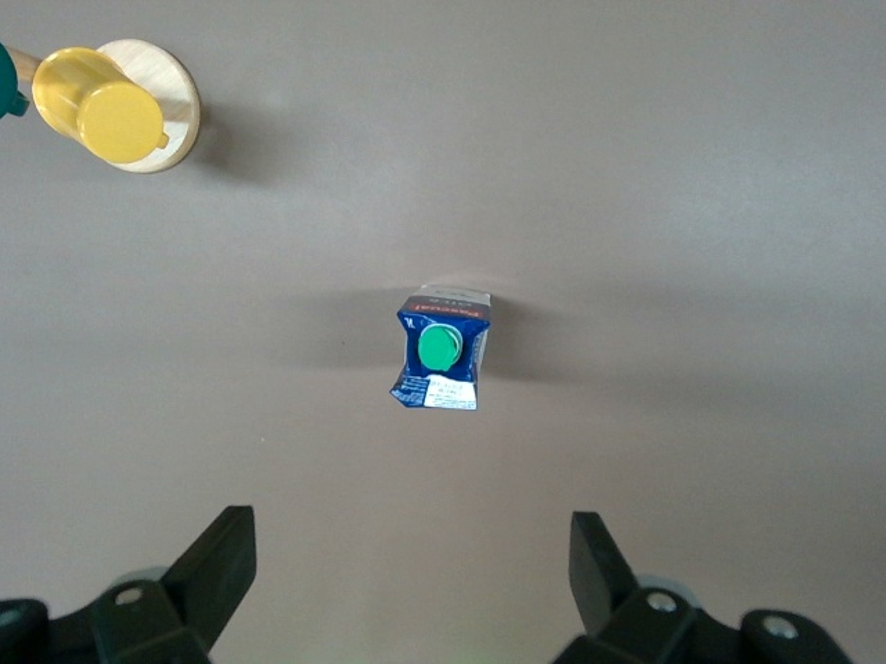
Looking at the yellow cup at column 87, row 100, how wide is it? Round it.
0.07m.

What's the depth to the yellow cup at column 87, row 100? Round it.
0.41m.

